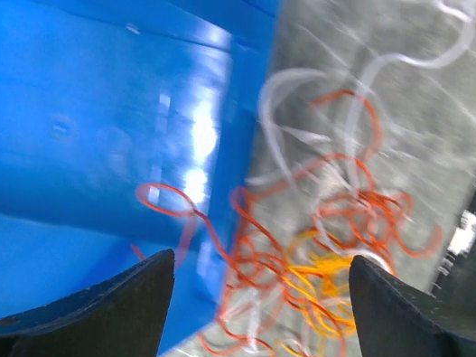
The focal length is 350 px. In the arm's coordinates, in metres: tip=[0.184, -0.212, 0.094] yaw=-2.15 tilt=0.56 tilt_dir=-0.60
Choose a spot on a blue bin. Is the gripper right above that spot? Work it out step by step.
Blue bin: pixel (116, 95)
Where the gripper would land: (265, 205)
Gap right in the picture ≈ -0.086 m
Gap up in the picture ≈ 0.068 m
Picture right, in the arm's axes = (cos(yaw), sin(yaw)) = (cos(-2.15), sin(-2.15)) = (-0.547, -0.837)
Picture up, in the arm's axes = (-sin(yaw), cos(yaw)) = (0.837, -0.547)
Move = gap right · picture right + gap up · picture up = -0.086 · (-0.547, -0.837) + 0.068 · (0.837, -0.547) = (0.104, 0.035) m
New position = tip + move = (0.184, -0.212) + (0.104, 0.035) = (0.288, -0.177) m
Length of the move = √(0.104² + 0.035²) = 0.110 m
Lined up (within 0.02 m)? 0.110 ≥ 0.02, so no
